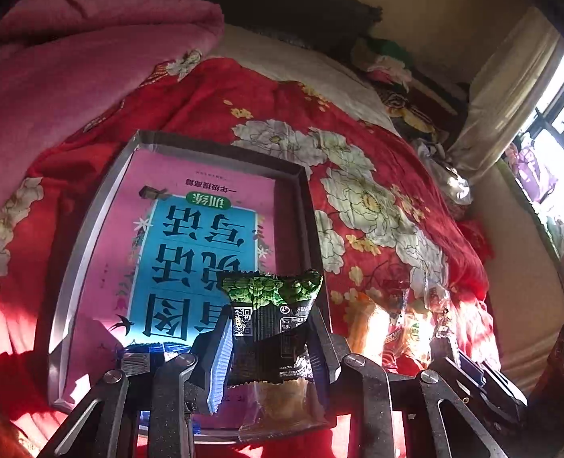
What depth does the camera see the spot at pixel [457, 201] at in centimeters? -> 119.7 centimeters
How far is the spot at pixel [244, 455] from me, looking through this camera in centimeters? -> 13.5 centimeters
At which pixel can you see a red flowered quilt, and how far away, in centimeters? Not visible? Then just say unknown. -> [379, 183], 45.0 centimeters
Please determine whether the spot at pixel [474, 233] is closer to the camera than the small blue wrapped snack. Not visible? Then just say unknown. -> No
